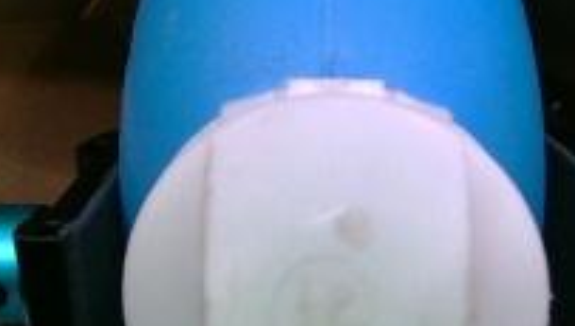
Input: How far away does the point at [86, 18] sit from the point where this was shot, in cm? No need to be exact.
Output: 23 cm
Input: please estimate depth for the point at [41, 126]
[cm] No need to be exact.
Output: 14 cm
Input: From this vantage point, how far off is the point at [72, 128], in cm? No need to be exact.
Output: 15 cm
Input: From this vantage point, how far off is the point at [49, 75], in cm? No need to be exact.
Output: 16 cm
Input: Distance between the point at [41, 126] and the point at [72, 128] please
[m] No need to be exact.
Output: 0.01 m
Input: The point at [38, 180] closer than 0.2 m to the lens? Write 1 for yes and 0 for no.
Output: 1
